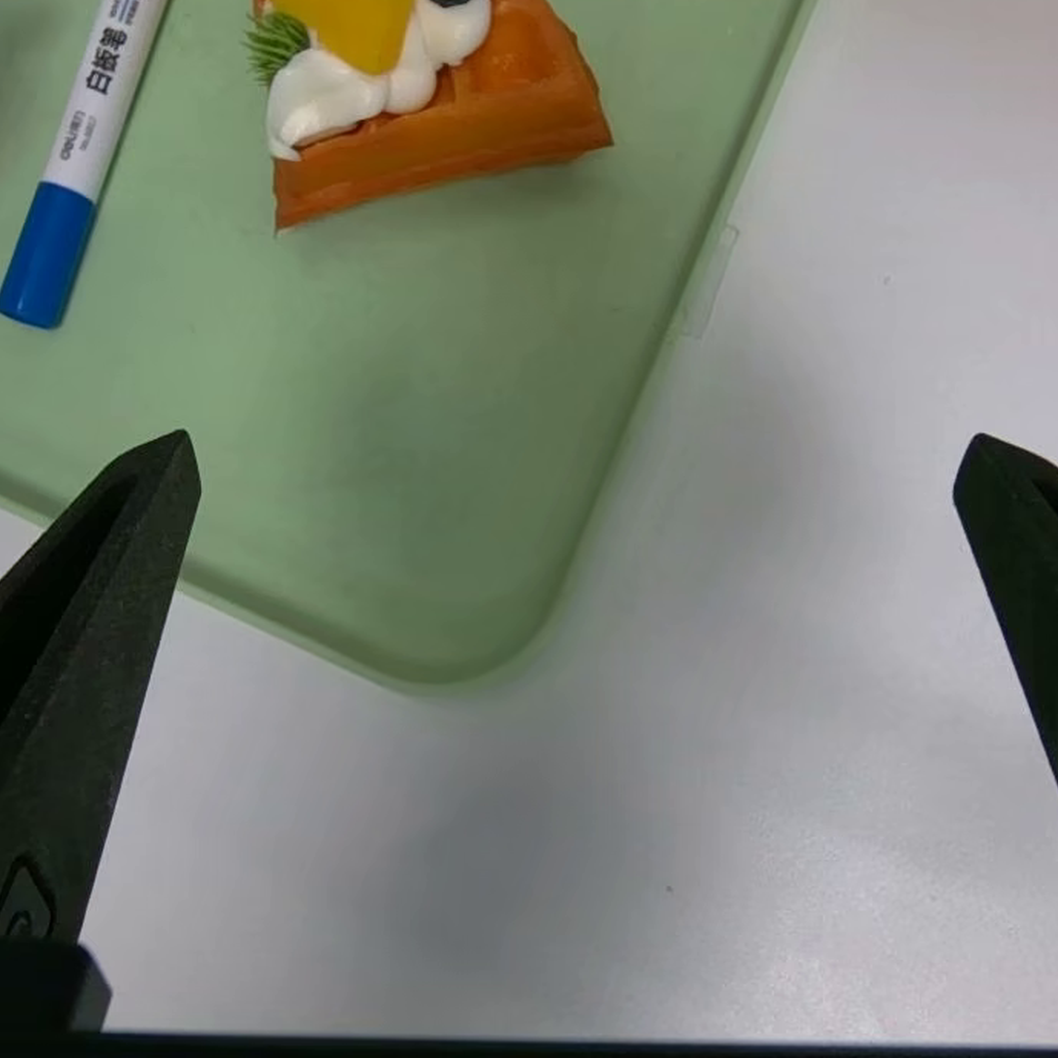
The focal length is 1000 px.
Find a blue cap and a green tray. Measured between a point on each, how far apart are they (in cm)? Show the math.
Blue cap: at (39, 280), depth: about 27.3 cm
Green tray: at (393, 353), depth: about 26.5 cm
Offset in the image plane: about 10.1 cm
Depth offset = 27.3 - 26.5 = 0.8 cm
Distance = sqrt(offset in the image plane^2 + depth offset^2) = sqrt(10.1^2 + 0.8^2) = 10.1 cm
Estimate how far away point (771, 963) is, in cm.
23.0
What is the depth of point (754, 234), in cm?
25.3
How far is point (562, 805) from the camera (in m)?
0.24
